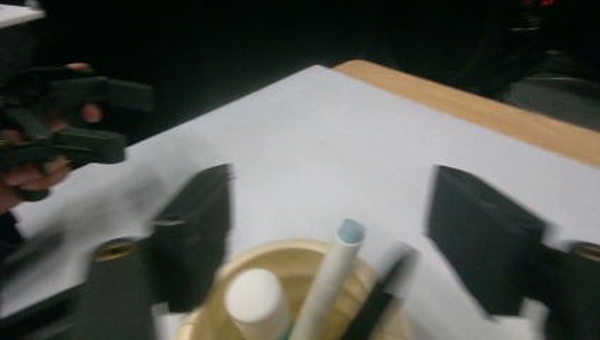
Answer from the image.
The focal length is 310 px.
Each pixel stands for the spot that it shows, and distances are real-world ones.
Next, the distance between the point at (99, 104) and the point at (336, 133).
Roughly 26.1 centimetres
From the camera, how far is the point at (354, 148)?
Roughly 36.7 centimetres
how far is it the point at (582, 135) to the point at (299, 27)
Roughly 58.6 centimetres
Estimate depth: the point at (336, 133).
Roughly 39.6 centimetres
